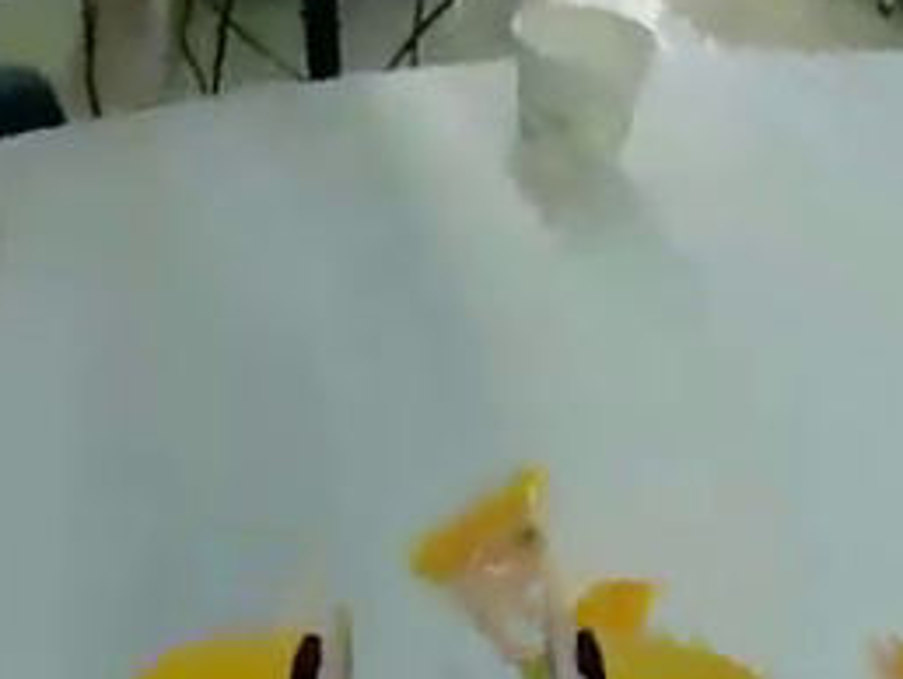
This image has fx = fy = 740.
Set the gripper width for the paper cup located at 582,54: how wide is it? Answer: About 2.3 in, judging by the image.
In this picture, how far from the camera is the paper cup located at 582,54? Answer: 13.3 in, roughly.
